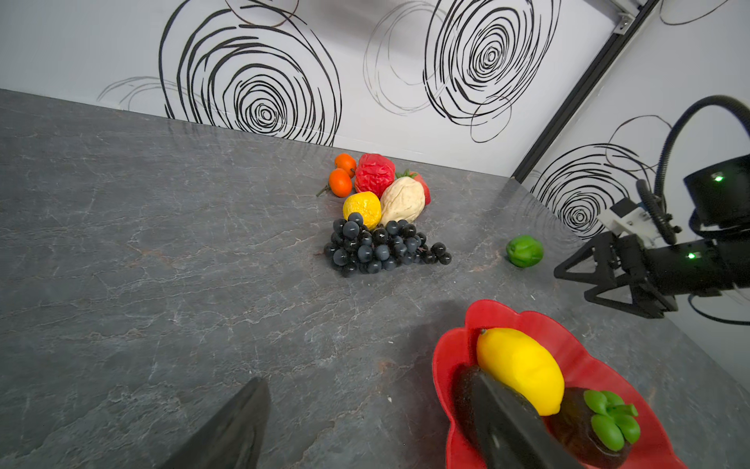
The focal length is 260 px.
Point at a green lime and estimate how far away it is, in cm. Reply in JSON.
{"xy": [524, 249], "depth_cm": 44.6}
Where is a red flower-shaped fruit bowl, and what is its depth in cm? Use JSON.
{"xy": [584, 372], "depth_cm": 29.2}
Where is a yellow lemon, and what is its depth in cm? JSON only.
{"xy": [511, 355], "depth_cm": 24.5}
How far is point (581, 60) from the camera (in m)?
0.663
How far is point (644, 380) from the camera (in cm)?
37.2
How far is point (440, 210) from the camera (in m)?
0.523
